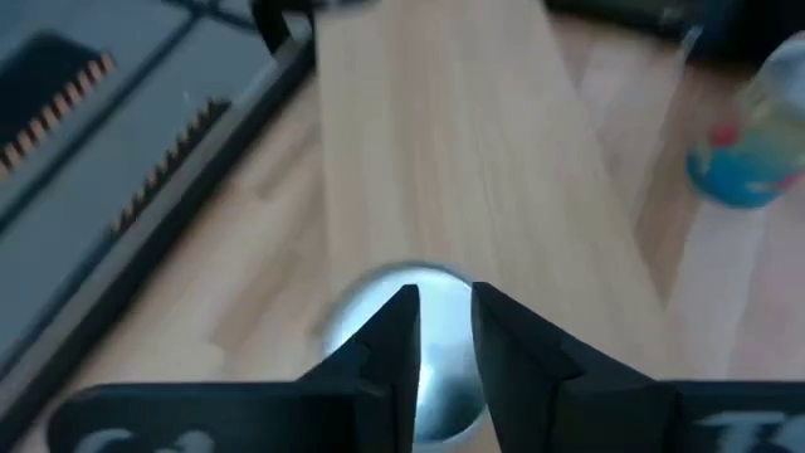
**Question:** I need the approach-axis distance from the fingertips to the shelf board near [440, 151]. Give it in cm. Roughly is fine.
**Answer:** 21 cm.

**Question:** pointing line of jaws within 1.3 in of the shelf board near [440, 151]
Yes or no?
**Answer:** Yes.

